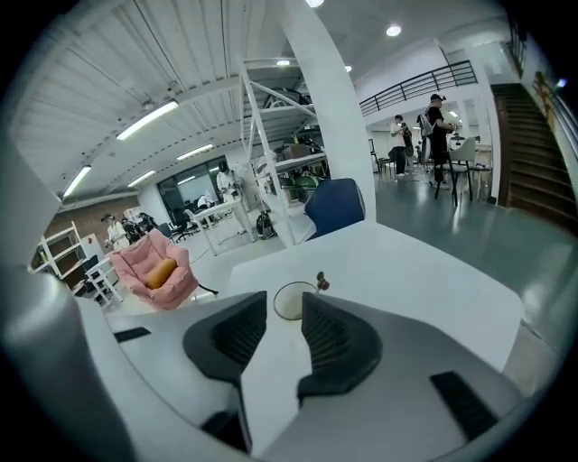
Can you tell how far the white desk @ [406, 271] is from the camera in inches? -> I'd estimate 11 inches.
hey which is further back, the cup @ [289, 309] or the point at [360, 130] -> I think the point at [360, 130].
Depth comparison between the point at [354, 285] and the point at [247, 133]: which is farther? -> That's the point at [247, 133].
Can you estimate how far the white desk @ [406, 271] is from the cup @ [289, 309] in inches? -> About 12 inches apart.
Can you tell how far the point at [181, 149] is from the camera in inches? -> Roughly 140 inches from the viewpoint.
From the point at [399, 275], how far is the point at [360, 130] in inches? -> My estimate is 38 inches.
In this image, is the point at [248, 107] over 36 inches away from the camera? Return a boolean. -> True
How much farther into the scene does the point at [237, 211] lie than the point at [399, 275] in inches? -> Around 99 inches deeper.
